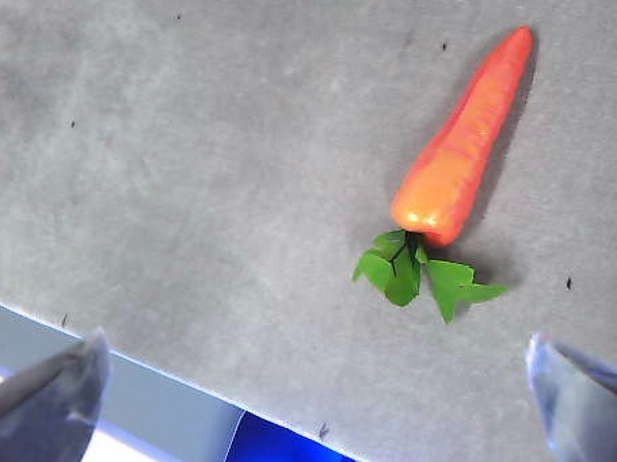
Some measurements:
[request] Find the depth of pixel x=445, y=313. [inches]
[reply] 13.7 inches
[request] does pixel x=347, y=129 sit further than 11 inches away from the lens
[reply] yep
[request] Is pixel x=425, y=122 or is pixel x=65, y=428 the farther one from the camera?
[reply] pixel x=425, y=122
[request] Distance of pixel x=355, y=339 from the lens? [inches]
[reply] 14.6 inches
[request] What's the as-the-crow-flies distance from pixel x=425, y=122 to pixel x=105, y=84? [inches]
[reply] 10.6 inches
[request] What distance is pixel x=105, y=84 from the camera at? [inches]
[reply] 19.7 inches
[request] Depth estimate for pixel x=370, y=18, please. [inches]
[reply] 16.4 inches
